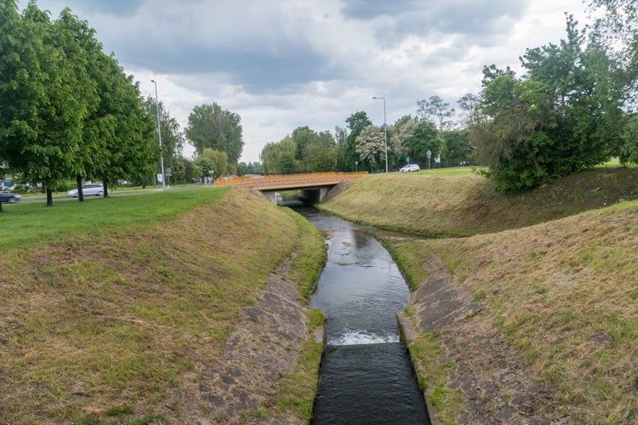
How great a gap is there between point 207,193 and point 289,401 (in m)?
26.9

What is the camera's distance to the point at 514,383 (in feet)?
31.8

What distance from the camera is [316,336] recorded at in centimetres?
1505

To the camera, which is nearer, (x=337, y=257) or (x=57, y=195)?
(x=337, y=257)

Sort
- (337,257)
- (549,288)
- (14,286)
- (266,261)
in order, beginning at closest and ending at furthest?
(14,286) < (549,288) < (266,261) < (337,257)

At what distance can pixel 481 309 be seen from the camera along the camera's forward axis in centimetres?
1393

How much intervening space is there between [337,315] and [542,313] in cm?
862

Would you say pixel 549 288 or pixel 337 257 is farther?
pixel 337 257

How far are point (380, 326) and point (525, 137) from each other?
71.9ft

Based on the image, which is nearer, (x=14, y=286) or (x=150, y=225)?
(x=14, y=286)

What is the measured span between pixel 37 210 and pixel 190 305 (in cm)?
1475

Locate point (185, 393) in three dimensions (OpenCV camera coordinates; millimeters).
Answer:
(-3164, 4297, 9133)

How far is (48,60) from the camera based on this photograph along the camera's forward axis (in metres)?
19.2

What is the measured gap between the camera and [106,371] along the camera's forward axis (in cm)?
869

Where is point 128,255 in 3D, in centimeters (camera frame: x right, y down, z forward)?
(-741, 167, 1498)

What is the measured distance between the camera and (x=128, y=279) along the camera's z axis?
43.7 ft

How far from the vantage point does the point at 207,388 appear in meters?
9.62

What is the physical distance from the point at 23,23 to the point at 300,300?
18404mm

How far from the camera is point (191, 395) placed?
916 centimetres

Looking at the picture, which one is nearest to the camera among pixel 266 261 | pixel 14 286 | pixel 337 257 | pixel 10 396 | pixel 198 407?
pixel 10 396

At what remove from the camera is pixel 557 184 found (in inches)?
1205

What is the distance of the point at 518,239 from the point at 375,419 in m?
12.3

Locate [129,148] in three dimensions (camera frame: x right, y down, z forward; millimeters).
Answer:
(-14286, -4848, 29000)
